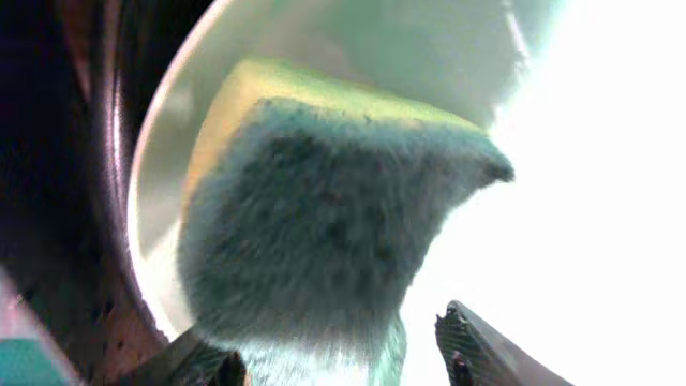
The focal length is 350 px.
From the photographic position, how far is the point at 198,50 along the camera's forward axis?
0.061 metres

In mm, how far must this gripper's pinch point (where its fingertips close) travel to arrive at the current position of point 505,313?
79

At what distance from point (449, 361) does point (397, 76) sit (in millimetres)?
72

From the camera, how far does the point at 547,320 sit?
0.468 ft

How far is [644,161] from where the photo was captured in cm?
9.8

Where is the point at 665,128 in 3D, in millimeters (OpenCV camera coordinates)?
(85, -17, 91)

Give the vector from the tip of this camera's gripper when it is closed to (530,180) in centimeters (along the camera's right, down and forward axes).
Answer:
(5.4, -3.7, 0.5)

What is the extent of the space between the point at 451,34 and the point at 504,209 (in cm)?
5.6

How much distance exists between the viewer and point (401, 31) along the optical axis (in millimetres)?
73

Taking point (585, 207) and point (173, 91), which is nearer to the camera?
point (173, 91)

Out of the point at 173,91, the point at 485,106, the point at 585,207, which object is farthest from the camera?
the point at 585,207

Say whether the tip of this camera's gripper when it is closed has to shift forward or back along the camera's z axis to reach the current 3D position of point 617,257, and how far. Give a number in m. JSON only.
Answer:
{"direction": "forward", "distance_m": 0.027}

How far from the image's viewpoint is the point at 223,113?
7.0 centimetres

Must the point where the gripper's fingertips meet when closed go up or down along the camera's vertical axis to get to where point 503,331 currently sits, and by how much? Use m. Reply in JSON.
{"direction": "down", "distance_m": 0.025}

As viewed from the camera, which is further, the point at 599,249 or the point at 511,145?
the point at 599,249

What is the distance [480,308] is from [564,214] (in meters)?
0.049

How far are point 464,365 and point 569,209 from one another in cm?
6.1

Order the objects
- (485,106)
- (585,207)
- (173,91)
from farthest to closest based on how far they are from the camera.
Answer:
(585,207), (485,106), (173,91)

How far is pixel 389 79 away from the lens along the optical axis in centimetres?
8.0

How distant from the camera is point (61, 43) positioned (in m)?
0.073

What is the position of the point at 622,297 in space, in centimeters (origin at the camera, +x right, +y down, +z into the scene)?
(10.9, 4.1, 13.5)

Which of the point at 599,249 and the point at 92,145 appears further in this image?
the point at 599,249

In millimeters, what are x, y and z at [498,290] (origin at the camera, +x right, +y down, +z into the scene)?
(57, 36, 130)

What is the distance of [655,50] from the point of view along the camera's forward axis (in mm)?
79

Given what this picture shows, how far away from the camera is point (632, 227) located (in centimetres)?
11.3
